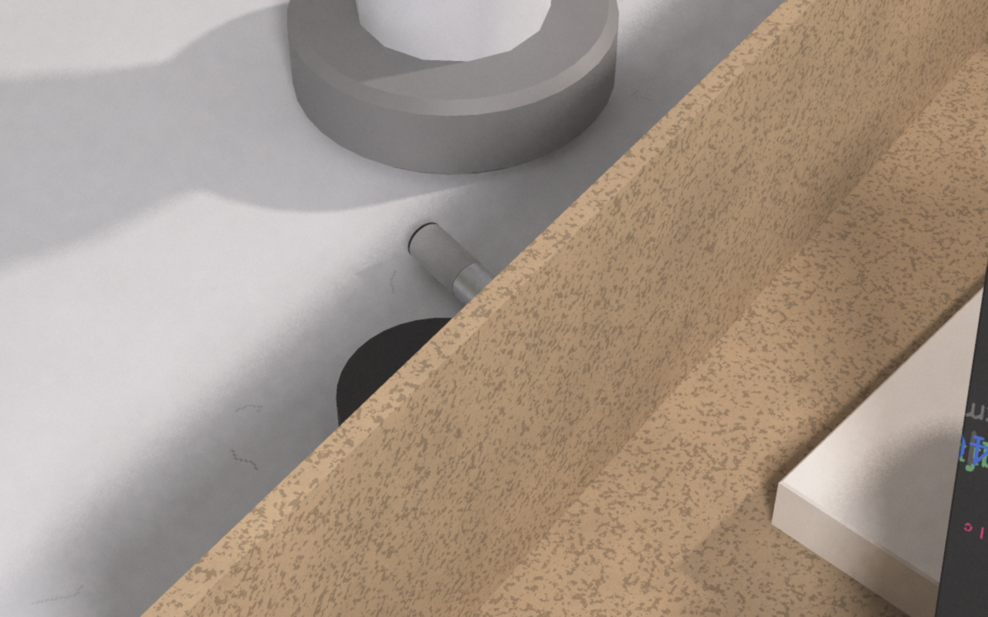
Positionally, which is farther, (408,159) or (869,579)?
(408,159)

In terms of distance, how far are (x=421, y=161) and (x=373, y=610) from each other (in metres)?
0.234

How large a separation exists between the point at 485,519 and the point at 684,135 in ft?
0.393

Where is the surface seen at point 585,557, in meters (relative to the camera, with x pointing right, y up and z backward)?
(0.027, -0.074, -0.542)

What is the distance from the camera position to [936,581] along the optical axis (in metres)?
0.510

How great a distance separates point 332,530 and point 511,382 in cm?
7.3

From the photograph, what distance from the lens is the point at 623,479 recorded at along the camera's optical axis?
563 millimetres

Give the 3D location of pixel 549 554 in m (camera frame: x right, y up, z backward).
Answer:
(0.016, -0.073, -0.543)

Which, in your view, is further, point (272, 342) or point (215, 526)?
point (272, 342)

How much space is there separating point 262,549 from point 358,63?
0.293 m

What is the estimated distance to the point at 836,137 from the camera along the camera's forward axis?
61.6 centimetres

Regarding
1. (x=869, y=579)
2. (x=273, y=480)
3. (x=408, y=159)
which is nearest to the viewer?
(x=869, y=579)

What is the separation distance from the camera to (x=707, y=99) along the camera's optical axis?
50.9 centimetres

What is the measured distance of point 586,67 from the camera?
66.1 centimetres

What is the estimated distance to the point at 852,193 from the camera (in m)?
0.657

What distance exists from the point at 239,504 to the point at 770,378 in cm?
17.6

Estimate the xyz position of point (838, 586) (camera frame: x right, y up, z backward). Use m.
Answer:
(0.101, -0.082, -0.534)

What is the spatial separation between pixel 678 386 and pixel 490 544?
0.106 meters

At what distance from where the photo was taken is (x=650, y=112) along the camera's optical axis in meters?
0.694

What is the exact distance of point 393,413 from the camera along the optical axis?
427 mm

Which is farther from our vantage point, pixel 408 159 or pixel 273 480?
pixel 408 159

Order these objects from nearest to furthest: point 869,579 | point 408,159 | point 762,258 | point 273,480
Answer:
point 869,579 → point 273,480 → point 762,258 → point 408,159

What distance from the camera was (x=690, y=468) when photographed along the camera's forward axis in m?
0.566
